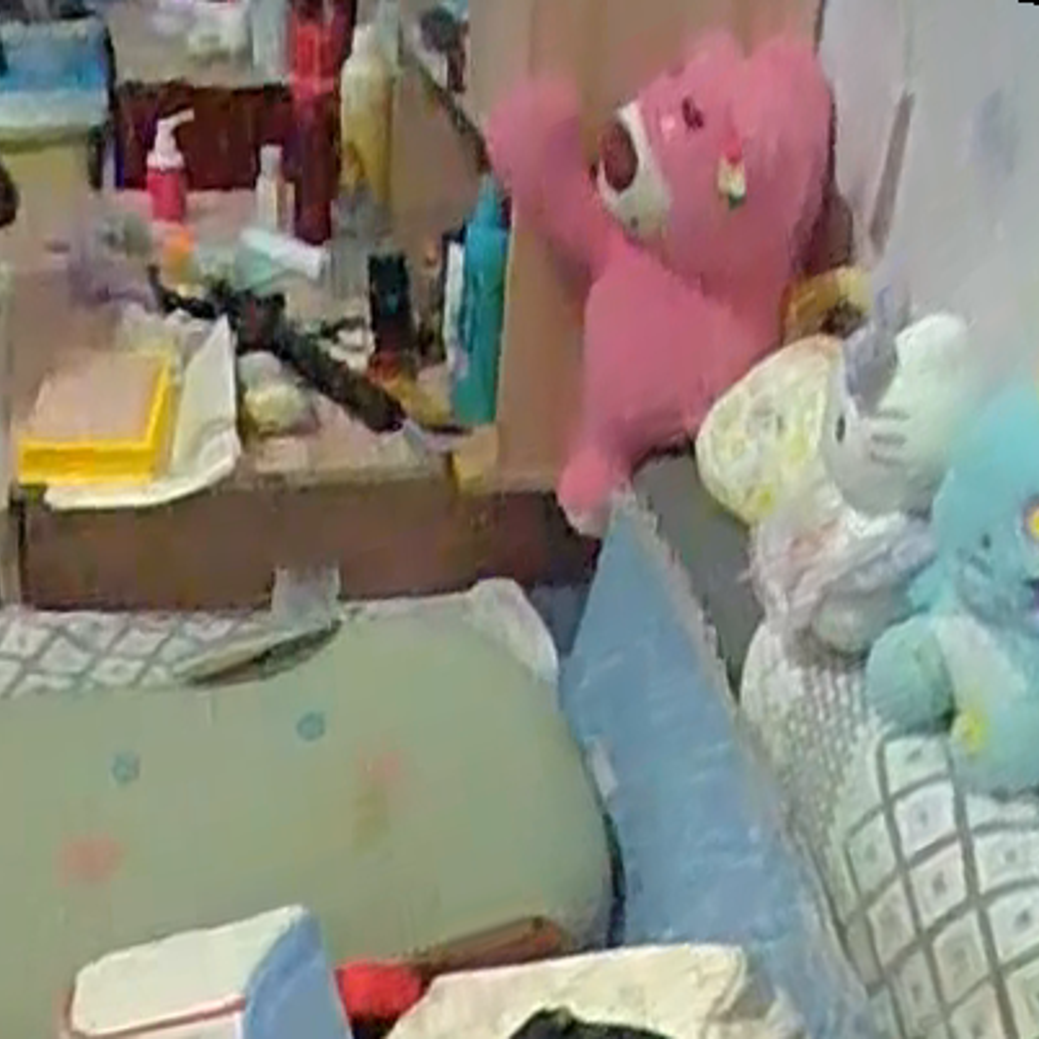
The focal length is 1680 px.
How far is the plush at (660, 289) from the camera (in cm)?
128.4
